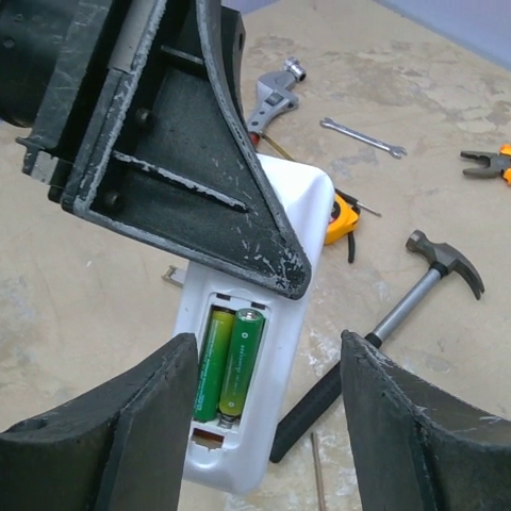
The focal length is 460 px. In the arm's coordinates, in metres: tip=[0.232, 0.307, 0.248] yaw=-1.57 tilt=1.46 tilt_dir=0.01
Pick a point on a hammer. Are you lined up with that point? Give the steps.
Hammer: at (410, 303)
Spot straight below the gripper: (275, 383)
Gap right in the image ≈ 0.103 m
Gap up in the image ≈ 0.140 m
Image right, in the arm's axes = (cos(yaw), sin(yaw)) = (cos(-1.57), sin(-1.57)) = (0.001, -1.000)
Image up, in the arm's axes = (-sin(yaw), cos(yaw)) = (1.000, 0.001)
Move = gap right × image right + gap up × image up = 0.103 × (0.001, -1.000) + 0.140 × (1.000, 0.001) = (0.140, -0.103) m
Target = tip + move = (0.232, 0.307) + (0.140, -0.103) = (0.372, 0.204) m
Distance to move = √(0.140² + (-0.103)²) = 0.174 m
Lined up (within 0.02 m)? 0.174 ≥ 0.02, so no
